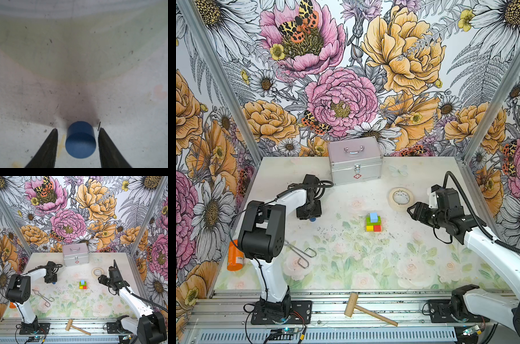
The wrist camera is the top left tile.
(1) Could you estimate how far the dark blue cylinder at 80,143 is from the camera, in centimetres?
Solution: 9.2 centimetres
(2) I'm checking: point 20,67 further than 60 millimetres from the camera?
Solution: yes
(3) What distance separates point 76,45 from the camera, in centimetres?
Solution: 8.3 centimetres
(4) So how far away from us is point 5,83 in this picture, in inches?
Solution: 3.5 inches
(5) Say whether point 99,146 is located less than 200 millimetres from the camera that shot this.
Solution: yes
